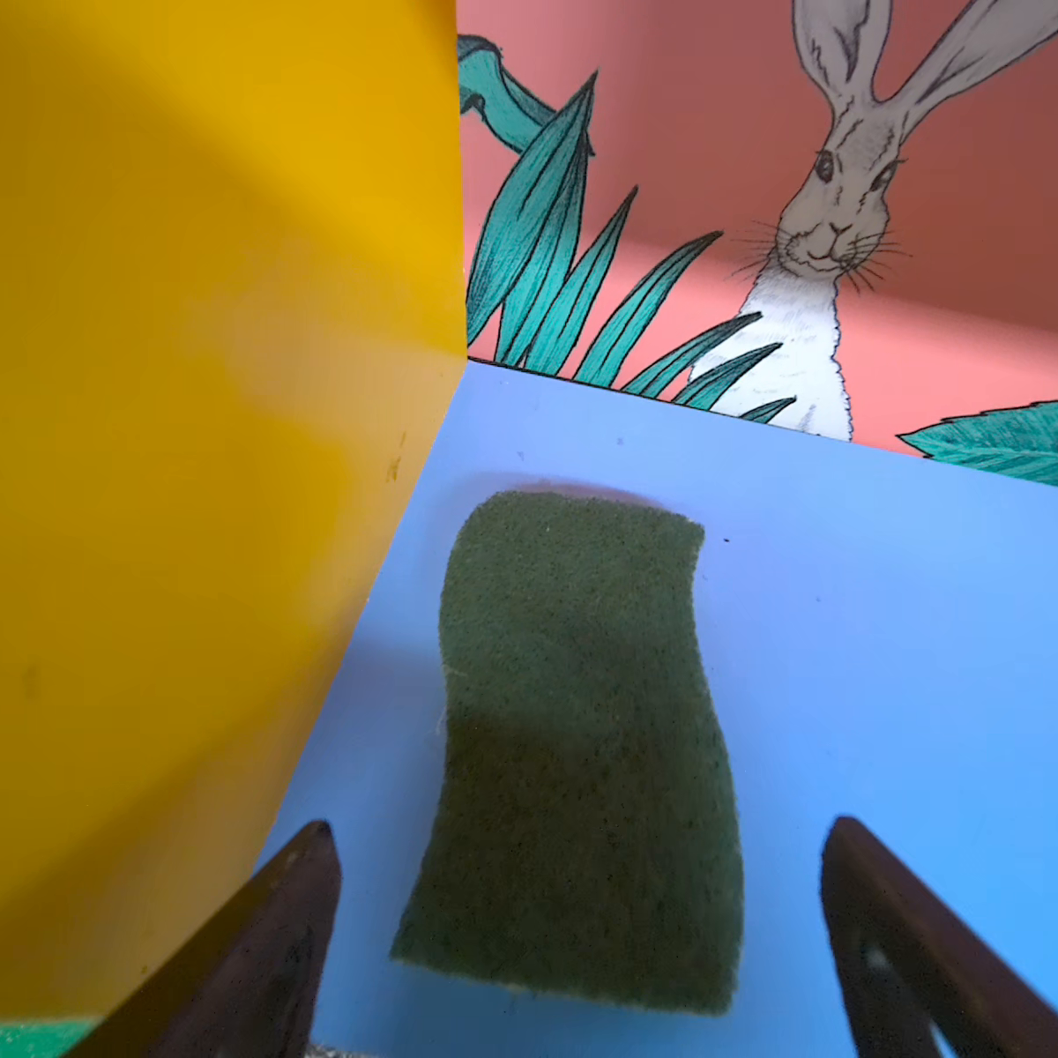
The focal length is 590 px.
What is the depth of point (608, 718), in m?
0.143
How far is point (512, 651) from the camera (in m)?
0.150
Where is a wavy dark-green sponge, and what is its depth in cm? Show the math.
Position in the image: (580, 733)
Edge pixels: (446, 727), (730, 768)
Size in pixels = √((730 − 446)² + (768 − 727)²) = 287 px
Actual size ≈ 6.8 cm
Distance = focal length × actual size ÷ size in pixels = 590 × 6.8 ÷ 287 = 14.0 cm
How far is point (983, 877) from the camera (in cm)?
15.1
